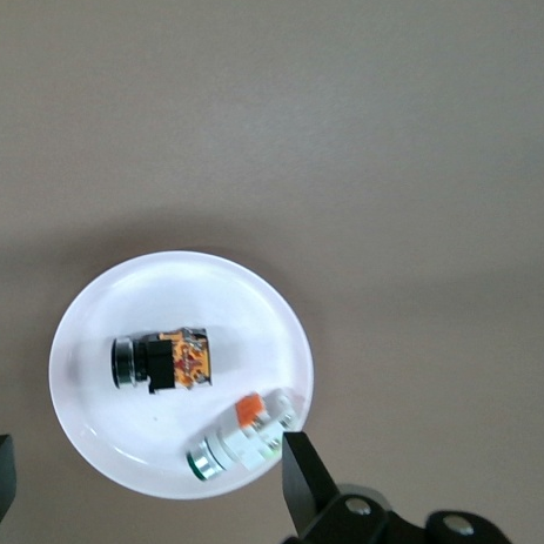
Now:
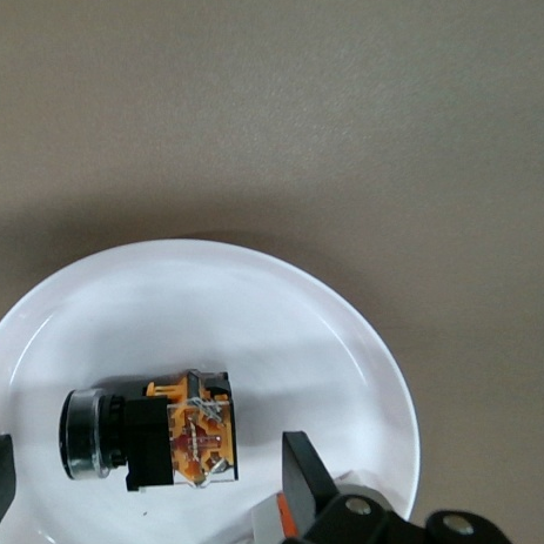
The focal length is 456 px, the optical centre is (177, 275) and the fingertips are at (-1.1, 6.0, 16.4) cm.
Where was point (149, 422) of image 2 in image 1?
[162, 352]
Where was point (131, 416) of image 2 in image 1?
[151, 350]
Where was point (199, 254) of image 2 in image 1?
[189, 259]
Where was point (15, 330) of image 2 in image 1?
[83, 303]
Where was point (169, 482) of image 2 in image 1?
[173, 387]
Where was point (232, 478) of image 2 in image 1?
[208, 385]
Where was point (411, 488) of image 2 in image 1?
[309, 392]
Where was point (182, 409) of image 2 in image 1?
[180, 345]
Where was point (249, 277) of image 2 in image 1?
[218, 272]
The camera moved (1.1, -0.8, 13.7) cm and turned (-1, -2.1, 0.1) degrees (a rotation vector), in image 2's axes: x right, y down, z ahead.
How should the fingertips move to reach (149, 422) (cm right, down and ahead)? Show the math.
In image 1: (162, 352)
Lens distortion: small
Corrected for the turn = (162, 352) rotated by (1, 2.1, -0.1) degrees = (179, 344)
Disparity in y = 344 - 422 = -78 px
Pixels from centre = 344 - 275 = 69 px
Depth = (focal length × move down - pixels from centre × move ahead) / disparity = (456 × (-0.8) - 69 × 13.7) / (-78) = (-364.8 - 945.3) / (-78) = -1310.1 / (-78) = 16.8 cm
Right of the camera = (x - centre x) × depth / focal length = (149 - 177) × 16.8 / 456 = -1.0 cm
Down from the camera = (y - centre y) × depth / focal length = (422 - 275) × 16.8 / 456 = 5.4 cm
Offset = (right, down, depth) - fingertips = (-1.0, 5.4, 16.8) - (-1.1, 6.0, 16.4) = (0.1, -0.6, 0.4) cm
If I closed now, would that point be between the fingertips? yes
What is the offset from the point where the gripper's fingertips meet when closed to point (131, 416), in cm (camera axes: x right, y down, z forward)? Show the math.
In image 1: (151, 350)
Lens distortion: small
Corrected for the turn = (151, 350) rotated by (1, 2.1, -0.1) degrees = (168, 342)
Disparity in y = 342 - 416 = -74 px
Pixels from centre = 342 - 275 = 67 px
Depth = (focal length × move down - pixels from centre × move ahead) / disparity = (456 × (-0.8) - 67 × 13.7) / (-74) = (-364.8 - 917.9) / (-74) = -1282.7 / (-74) = 17.3 cm
Right of the camera = (x - centre x) × depth / focal length = (131 - 177) × 17.3 / 456 = -1.7 cm
Down from the camera = (y - centre y) × depth / focal length = (416 - 275) × 17.3 / 456 = 5.3 cm
Offset = (right, down, depth) - fingertips = (-1.7, 5.3, 17.3) - (-1.1, 6.0, 16.4) = (-0.6, -0.7, 0.9) cm
If I closed now, would that point be between the fingertips? maybe
